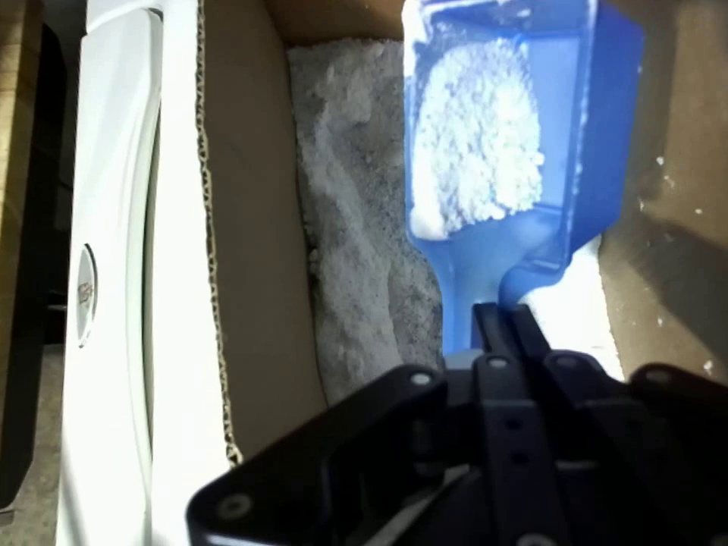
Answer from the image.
Taking depth into account, pixel column 427, row 287 and pixel column 501, row 290 are 156 millimeters apart.
Measured in 3D, the distance from pixel column 478, row 204 to pixel column 380, row 29 is 168 millimeters.
The camera's distance to pixel column 446, row 224 comes out to 172 millimeters.
From the look of it, pixel column 380, row 29 is 295 millimeters from the camera.
In camera coordinates, pixel column 619, row 417 has a depth of 97 millimeters.
Looking through the camera, pixel column 427, row 287 is about 319 millimeters away.
The estimated depth of pixel column 68, row 501 from the camera is 475 millimeters.
Pixel column 478, row 204 appears at a camera distance of 170 millimeters.
